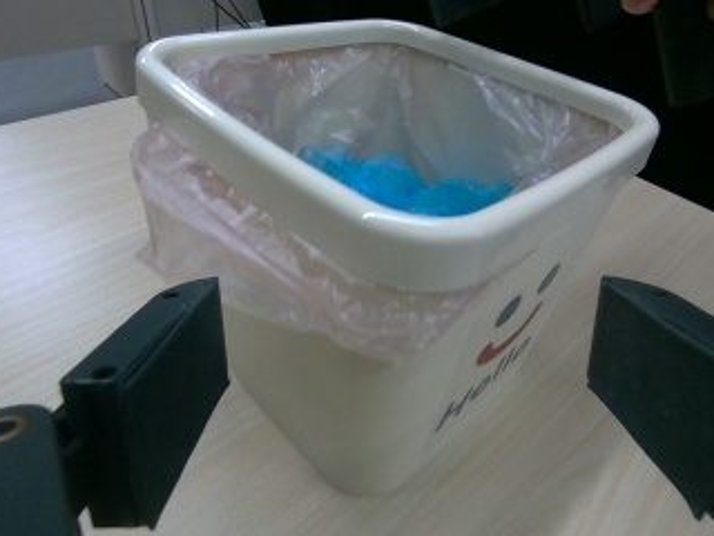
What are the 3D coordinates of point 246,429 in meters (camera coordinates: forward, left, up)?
(0.246, 0.056, -0.082)

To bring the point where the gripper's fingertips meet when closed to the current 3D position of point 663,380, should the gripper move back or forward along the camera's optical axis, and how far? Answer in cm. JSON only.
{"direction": "back", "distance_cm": 3.6}

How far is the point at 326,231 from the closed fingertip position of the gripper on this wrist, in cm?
2.9

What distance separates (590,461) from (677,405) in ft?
0.65

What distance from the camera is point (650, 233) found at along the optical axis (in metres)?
0.39

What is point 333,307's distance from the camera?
120 millimetres

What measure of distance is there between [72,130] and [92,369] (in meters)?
0.47

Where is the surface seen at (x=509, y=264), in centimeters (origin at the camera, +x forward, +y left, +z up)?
(13.9, -4.4, 0.1)

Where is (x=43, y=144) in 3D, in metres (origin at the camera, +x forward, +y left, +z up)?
(0.433, 0.277, 0.110)

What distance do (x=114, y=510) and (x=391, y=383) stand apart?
3.94 inches

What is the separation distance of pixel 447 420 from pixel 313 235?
12.4cm

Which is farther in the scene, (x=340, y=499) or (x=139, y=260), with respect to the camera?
(x=139, y=260)

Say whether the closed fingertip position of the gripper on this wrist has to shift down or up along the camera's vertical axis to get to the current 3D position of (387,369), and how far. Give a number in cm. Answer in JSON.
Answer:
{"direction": "down", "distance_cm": 2.4}

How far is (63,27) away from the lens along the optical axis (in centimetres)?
143.7

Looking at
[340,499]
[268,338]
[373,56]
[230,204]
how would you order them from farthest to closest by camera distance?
[373,56]
[340,499]
[268,338]
[230,204]

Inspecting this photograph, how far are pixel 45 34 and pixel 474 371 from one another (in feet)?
5.61

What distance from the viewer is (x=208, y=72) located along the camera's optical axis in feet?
0.65

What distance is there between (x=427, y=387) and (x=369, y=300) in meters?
0.06

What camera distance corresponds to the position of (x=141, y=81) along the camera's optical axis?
0.568 ft

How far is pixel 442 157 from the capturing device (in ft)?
0.88

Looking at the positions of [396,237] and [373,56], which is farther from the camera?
[373,56]

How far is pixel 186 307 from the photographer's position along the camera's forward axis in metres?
0.09

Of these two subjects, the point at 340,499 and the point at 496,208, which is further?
the point at 340,499

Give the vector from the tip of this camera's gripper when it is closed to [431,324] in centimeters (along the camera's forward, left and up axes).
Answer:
(0.8, -0.6, -0.7)

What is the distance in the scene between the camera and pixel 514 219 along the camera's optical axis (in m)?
0.13

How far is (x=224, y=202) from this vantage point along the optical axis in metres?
0.14

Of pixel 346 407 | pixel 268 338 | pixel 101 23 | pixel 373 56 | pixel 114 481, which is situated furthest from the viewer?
pixel 101 23
